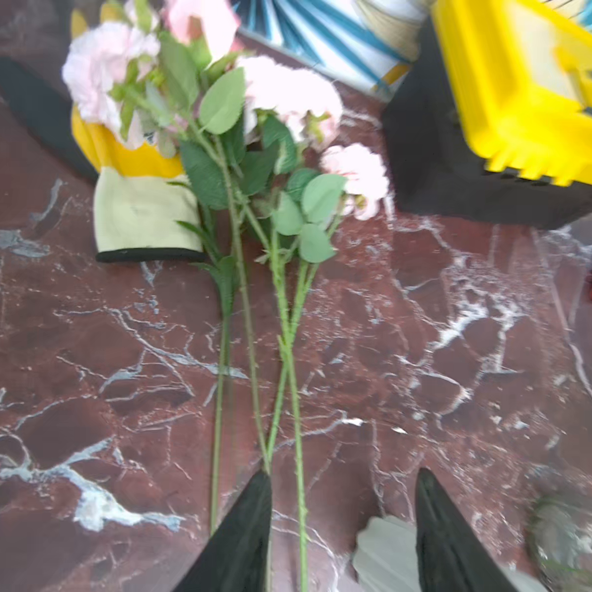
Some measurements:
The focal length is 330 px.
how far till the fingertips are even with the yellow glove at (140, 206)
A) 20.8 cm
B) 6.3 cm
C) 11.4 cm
A) 20.8 cm

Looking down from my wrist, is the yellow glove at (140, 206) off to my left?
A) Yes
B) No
A) Yes

